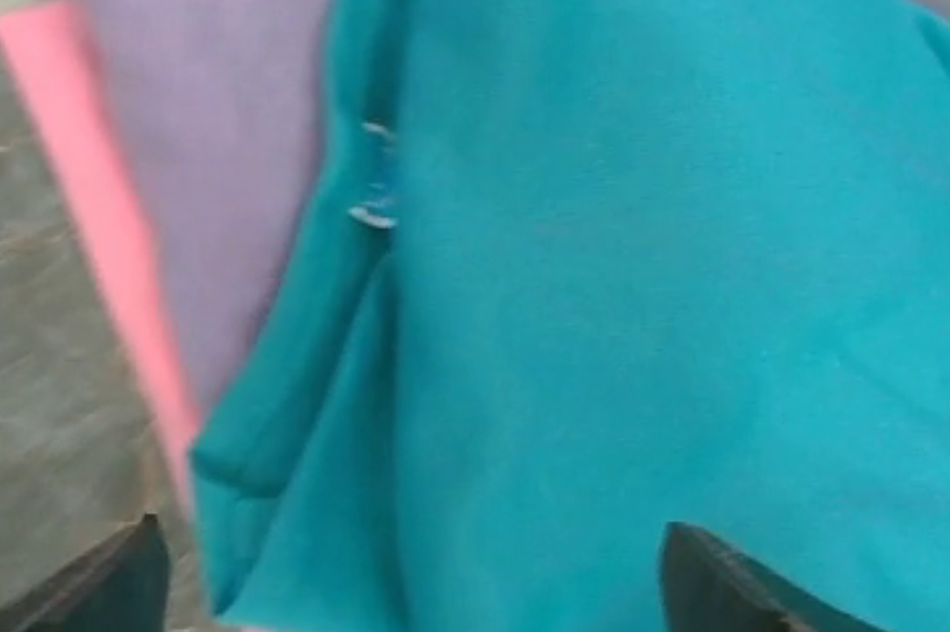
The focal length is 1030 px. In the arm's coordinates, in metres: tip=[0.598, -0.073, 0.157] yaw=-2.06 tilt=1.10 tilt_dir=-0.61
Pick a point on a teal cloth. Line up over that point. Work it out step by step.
Teal cloth: at (688, 258)
Spot straight below the gripper: (334, 578)
Error right in the picture ≈ 0.080 m
Error up in the picture ≈ 0.073 m
Picture right, in the arm's axes = (cos(yaw), sin(yaw)) = (cos(-2.06), sin(-2.06)) = (-0.470, -0.883)
Picture up, in the arm's axes = (-sin(yaw), cos(yaw)) = (0.883, -0.470)
Move = error right × picture right + error up × picture up = 0.080 × (-0.470, -0.883) + 0.073 × (0.883, -0.470) = (0.027, -0.105) m
Goal = tip + move = (0.598, -0.073) + (0.027, -0.105) = (0.625, -0.178) m
Length of the move = √(0.027² + (-0.105)²) = 0.108 m
Lined up before the move (within 0.02 m)? 0.108 ≥ 0.02, so no
